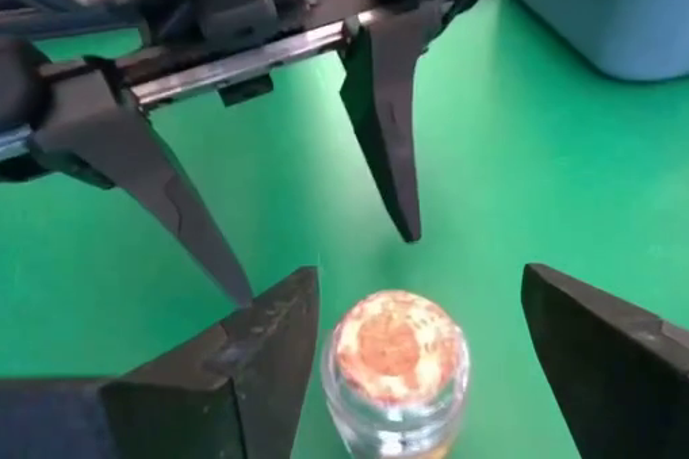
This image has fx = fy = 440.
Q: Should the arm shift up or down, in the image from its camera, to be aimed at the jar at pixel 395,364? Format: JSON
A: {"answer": "down"}
